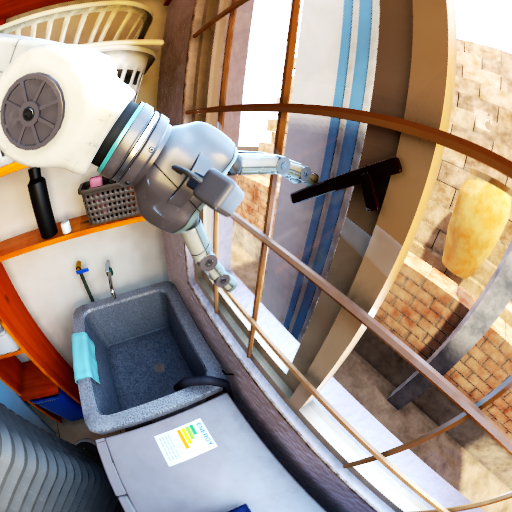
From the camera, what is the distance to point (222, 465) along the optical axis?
0.404m

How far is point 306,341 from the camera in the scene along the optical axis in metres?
0.340

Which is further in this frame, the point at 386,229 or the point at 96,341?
the point at 96,341

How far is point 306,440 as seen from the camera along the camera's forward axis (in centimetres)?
34.7

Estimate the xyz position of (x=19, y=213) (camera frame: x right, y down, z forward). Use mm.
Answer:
(-920, -165, 514)

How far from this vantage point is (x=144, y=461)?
367 millimetres

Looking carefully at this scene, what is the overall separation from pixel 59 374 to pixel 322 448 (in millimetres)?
1301

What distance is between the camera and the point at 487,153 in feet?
0.247

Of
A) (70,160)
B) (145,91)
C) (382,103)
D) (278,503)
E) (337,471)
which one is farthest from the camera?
(145,91)

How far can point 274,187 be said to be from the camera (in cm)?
27.9

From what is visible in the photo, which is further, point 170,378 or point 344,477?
point 170,378

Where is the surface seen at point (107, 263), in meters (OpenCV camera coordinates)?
(-0.616, 0.031, 0.793)

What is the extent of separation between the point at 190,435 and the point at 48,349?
0.968m

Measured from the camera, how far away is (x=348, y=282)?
24.8 centimetres

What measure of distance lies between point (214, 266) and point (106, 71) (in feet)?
0.643

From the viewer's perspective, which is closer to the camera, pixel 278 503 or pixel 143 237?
pixel 278 503

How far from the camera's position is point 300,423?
38.1 cm

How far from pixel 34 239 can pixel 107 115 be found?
2.770 ft

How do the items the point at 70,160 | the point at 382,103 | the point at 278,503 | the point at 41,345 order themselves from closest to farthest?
the point at 70,160, the point at 382,103, the point at 278,503, the point at 41,345

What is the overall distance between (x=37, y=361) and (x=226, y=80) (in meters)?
1.275

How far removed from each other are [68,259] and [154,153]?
0.977m

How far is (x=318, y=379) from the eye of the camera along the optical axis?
0.309m

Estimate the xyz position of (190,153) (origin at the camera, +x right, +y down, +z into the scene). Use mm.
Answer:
(-44, -69, 137)
